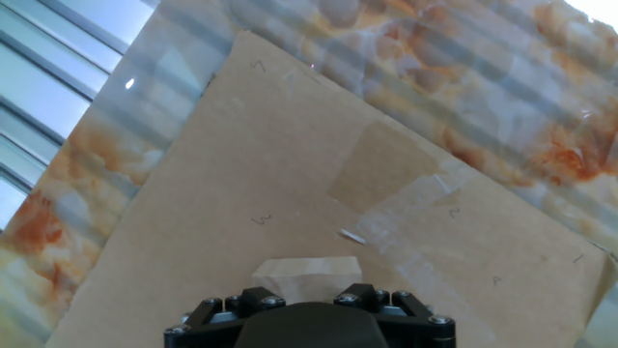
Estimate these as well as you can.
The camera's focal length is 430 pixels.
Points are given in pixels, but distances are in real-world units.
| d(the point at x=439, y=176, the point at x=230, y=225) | 144 mm |
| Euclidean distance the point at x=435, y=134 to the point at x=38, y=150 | 280 mm |
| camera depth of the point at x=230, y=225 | 295 mm |
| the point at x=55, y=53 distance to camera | 314 mm |
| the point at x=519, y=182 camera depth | 290 mm |
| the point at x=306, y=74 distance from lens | 295 mm |
